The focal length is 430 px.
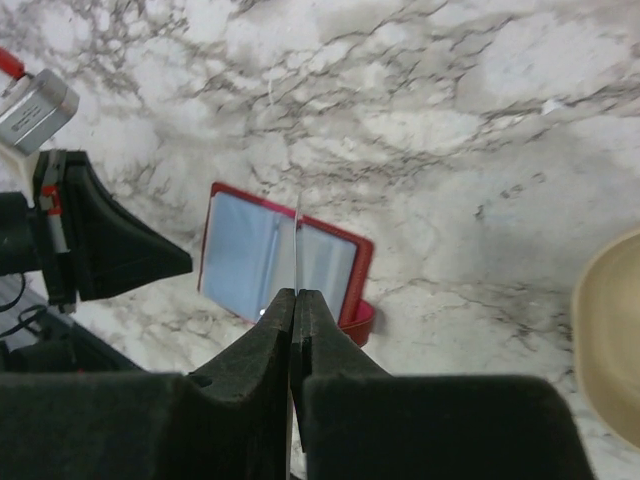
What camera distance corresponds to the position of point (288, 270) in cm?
32.9

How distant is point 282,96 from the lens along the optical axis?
323mm

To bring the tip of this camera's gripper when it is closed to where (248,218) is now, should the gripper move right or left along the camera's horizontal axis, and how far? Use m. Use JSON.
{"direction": "left", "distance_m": 0.050}

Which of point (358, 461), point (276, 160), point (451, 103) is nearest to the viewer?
point (358, 461)

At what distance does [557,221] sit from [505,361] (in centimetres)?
8.6

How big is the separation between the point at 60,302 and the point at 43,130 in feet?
0.387

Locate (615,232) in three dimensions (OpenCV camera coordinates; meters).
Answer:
(0.147, -0.004, 0.214)

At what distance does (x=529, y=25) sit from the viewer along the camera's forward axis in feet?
0.739

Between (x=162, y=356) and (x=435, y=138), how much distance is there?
354 mm

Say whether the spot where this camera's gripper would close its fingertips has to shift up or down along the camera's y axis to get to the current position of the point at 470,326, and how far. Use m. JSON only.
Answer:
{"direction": "down", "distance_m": 0.033}

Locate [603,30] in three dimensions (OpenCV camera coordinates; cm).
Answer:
(13.7, -10.1, 20.8)

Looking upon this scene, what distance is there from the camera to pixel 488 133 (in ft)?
0.798

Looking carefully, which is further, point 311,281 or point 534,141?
point 311,281

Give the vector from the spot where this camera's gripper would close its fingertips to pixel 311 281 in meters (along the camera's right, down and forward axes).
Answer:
(0.001, 0.011, 0.164)

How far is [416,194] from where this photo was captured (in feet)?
0.892

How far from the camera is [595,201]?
0.714ft

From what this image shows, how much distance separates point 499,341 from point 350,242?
11.2cm

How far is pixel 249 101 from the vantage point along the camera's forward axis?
34.2 cm

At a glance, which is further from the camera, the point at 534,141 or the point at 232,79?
the point at 232,79

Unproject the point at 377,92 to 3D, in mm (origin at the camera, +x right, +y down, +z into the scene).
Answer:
(37, -95, 279)

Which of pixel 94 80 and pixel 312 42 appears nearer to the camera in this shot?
pixel 312 42

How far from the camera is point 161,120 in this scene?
0.408 meters

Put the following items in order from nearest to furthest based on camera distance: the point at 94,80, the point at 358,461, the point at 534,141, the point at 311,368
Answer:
the point at 358,461
the point at 311,368
the point at 534,141
the point at 94,80

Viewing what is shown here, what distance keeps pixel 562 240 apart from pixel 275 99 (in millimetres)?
218

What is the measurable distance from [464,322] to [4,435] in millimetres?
261

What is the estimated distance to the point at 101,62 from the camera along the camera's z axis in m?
0.455

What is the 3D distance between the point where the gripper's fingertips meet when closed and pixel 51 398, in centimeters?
11.8
